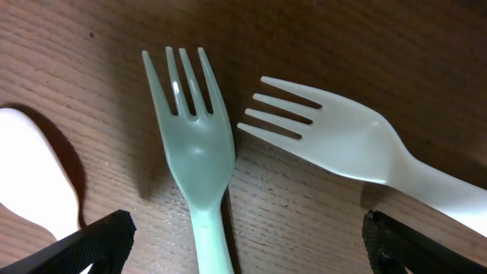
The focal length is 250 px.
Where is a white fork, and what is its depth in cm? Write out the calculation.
Position in the image: (348, 143)
Edges: (362, 180), (388, 123)
Apparent size = sqrt((388 - 362)^2 + (180 - 123)^2) = 63 px
True size: about 2.2 cm
Depth = focal length * true size / apparent size = 250 * 2.2 / 63 = 8.7 cm
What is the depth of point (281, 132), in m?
0.09
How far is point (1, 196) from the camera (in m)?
0.10
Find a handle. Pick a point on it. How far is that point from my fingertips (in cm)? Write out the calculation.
Where the fingertips would meet: pixel (243, 224), depth: about 9.5 cm
Handle: pixel (211, 248), depth: about 10.7 cm
Ahead = object depth - fingertip depth = 10.7 - 9.5 = 1.2 cm
Right of the fingertips: about -1.4 cm
Down from the fingertips: about 1.5 cm
Straight-line distance = sqrt(ahead^2 + right^2 + down^2) = sqrt(1.2^2 + (-1.4)^2 + 1.5^2) = 2.4 cm
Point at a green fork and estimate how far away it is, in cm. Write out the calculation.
Position in the image: (196, 134)
Edges: (169, 166), (233, 151)
Apparent size = sqrt((233 - 169)^2 + (166 - 151)^2) = 66 px
True size: about 2.5 cm
Depth = focal length * true size / apparent size = 250 * 2.5 / 66 = 9.5 cm
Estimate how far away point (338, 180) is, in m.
0.10
